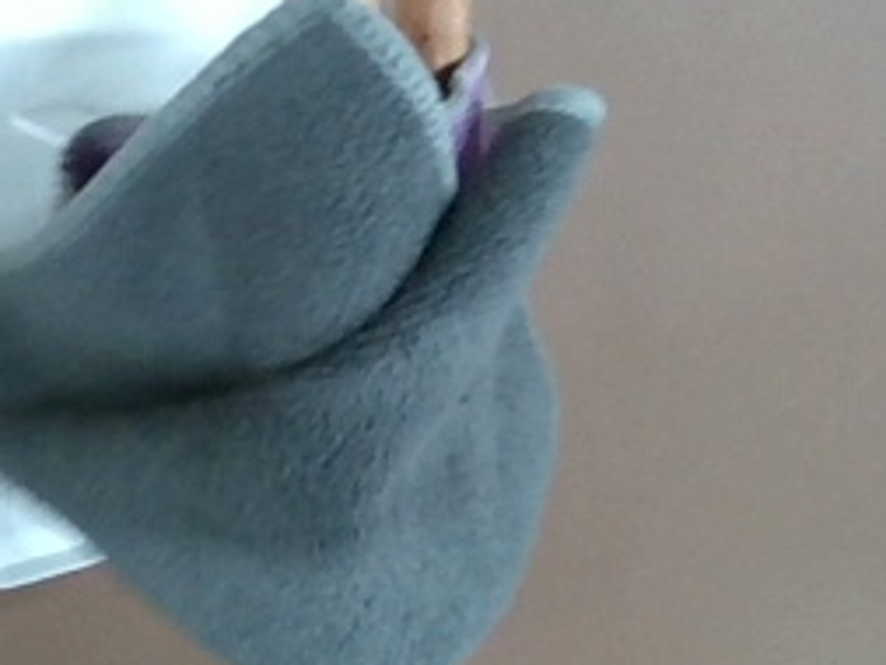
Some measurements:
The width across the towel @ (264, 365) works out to 5 inches.
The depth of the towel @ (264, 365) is 9 inches.
